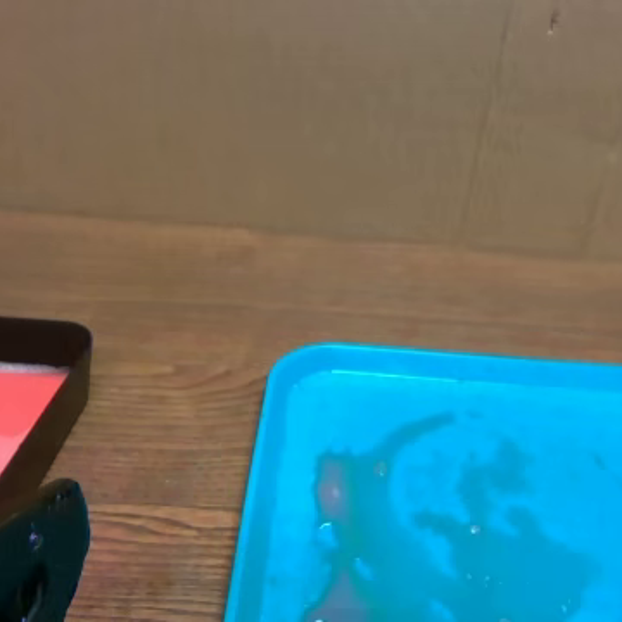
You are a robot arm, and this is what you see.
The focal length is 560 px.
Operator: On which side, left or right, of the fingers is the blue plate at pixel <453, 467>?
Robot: Right, no doubt.
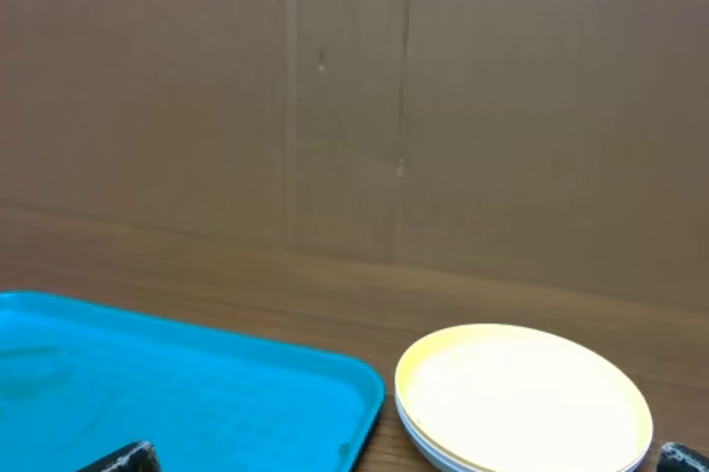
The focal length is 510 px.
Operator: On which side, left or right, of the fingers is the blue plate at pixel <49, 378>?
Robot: Left, no doubt.
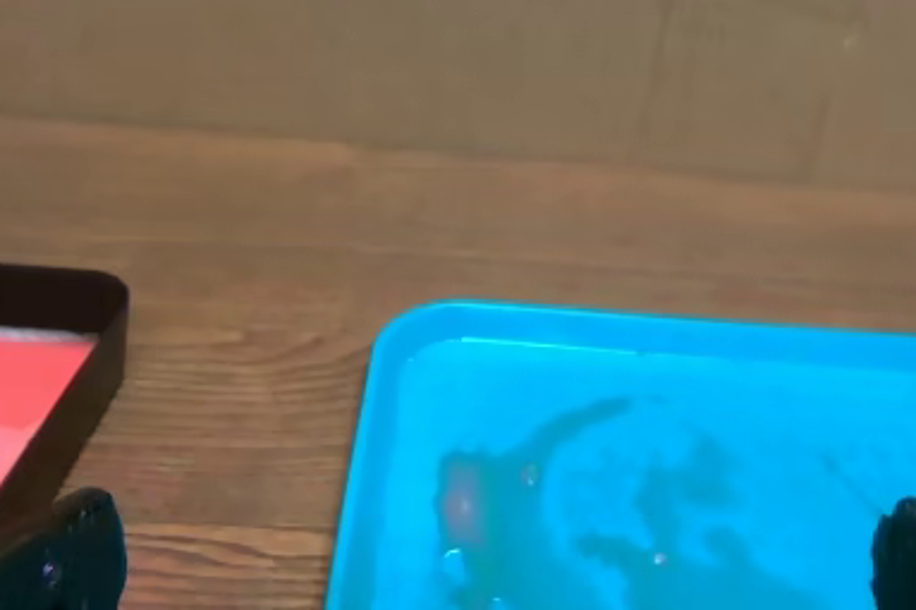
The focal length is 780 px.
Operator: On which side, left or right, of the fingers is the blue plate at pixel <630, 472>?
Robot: Right, no doubt.
